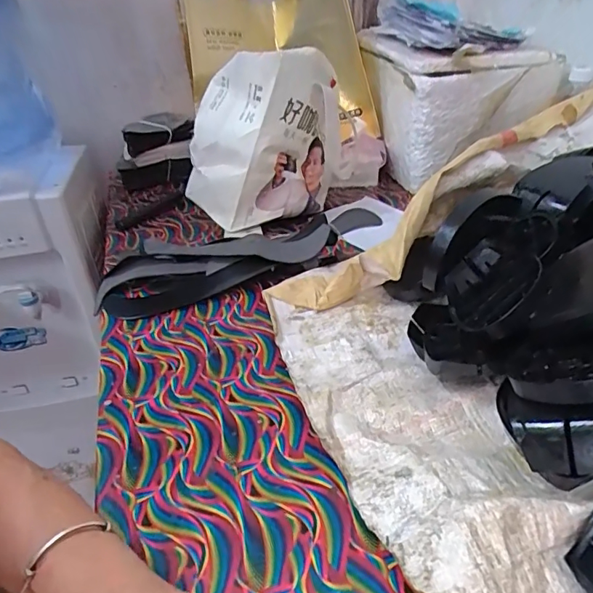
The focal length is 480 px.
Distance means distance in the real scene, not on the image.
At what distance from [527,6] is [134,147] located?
30.47 inches

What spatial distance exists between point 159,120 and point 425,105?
519 mm

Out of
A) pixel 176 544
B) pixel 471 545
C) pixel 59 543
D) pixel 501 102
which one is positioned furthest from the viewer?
pixel 501 102

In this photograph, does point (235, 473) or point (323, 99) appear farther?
point (323, 99)

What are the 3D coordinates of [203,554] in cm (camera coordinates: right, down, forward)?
(-6.5, 18.0, 33.6)

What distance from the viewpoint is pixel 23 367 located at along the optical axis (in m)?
0.843

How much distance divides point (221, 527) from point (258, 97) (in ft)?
1.833

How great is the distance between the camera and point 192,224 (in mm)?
773

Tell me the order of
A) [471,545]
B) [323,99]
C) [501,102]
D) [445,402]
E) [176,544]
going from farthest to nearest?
[501,102], [323,99], [445,402], [176,544], [471,545]

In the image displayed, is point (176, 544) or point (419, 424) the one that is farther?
point (419, 424)

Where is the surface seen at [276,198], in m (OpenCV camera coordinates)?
(-0.030, -0.146, 0.715)

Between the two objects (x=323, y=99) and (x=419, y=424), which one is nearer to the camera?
(x=419, y=424)

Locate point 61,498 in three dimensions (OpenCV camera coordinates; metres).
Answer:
(-0.154, 0.132, 0.316)

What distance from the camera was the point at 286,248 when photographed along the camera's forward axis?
61.3 cm

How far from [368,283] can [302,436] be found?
0.750 ft

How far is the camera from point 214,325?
1.814ft

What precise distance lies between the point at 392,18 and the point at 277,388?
79.9cm

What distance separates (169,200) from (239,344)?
452mm

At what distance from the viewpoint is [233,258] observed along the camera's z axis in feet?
2.008

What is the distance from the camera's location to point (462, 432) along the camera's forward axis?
0.409 meters

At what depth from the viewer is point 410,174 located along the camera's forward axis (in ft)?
2.759

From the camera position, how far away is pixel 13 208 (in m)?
0.660

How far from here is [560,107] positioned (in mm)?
726
